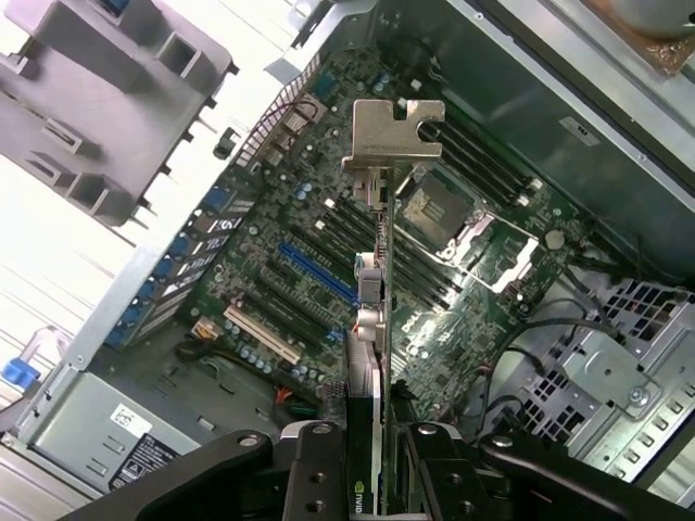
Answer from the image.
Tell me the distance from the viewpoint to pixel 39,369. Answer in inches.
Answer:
About 11.4 inches.
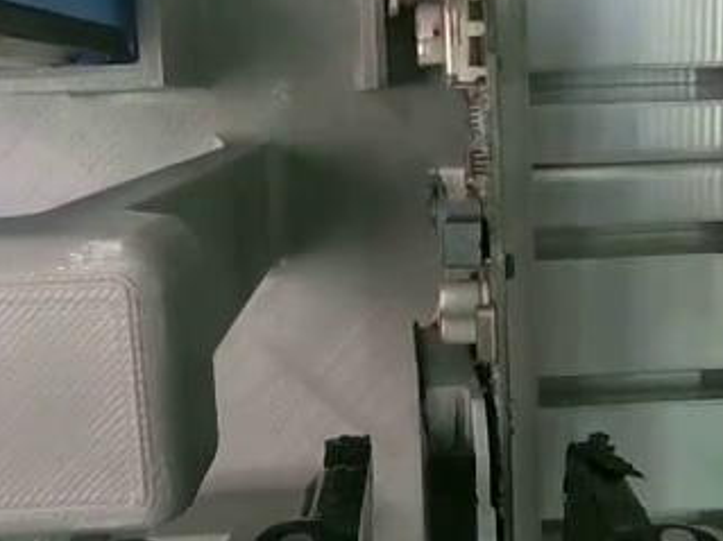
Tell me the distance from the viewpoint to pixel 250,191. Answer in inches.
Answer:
About 7.5 inches.
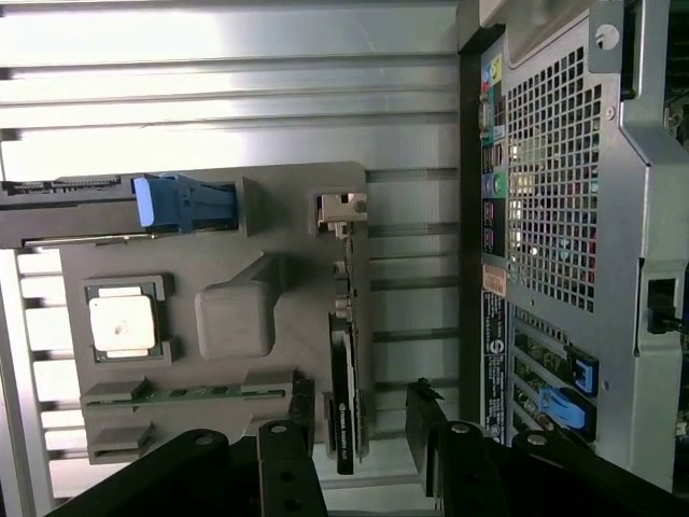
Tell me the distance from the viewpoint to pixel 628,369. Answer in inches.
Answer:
About 6.1 inches.
